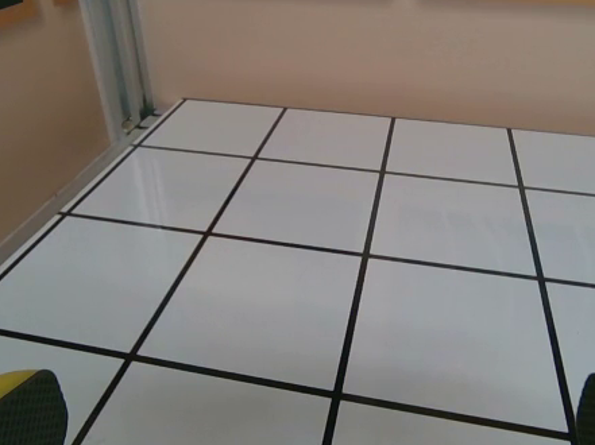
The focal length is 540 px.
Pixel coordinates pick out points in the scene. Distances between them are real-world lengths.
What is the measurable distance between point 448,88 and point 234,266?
271 mm

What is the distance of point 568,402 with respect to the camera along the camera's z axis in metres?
0.23

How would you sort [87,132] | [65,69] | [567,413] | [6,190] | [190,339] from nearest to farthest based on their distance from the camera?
[567,413] < [190,339] < [6,190] < [65,69] < [87,132]

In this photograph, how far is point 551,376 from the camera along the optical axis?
0.801 feet

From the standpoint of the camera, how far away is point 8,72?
1.281 ft

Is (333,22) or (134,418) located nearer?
(134,418)

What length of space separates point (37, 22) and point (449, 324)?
379 mm

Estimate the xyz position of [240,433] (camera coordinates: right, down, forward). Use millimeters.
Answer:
(-23, 87, 224)

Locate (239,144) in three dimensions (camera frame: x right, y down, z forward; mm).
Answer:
(-47, -64, 436)

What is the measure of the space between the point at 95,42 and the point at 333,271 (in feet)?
1.07

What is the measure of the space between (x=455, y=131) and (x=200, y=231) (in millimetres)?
240

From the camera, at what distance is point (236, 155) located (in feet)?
1.39

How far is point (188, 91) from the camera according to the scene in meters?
0.53

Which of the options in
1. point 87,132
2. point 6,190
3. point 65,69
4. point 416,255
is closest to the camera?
point 416,255

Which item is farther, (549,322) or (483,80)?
(483,80)

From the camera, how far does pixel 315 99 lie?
0.50 m

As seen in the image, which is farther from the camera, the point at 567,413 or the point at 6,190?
the point at 6,190

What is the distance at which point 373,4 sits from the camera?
44.4 cm

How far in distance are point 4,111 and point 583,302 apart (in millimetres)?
402

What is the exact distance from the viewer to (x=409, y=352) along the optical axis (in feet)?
0.85

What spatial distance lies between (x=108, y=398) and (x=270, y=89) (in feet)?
1.11

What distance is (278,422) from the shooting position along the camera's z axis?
0.750 ft

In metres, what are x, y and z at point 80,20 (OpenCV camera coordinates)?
(-0.191, -0.177, 0.465)
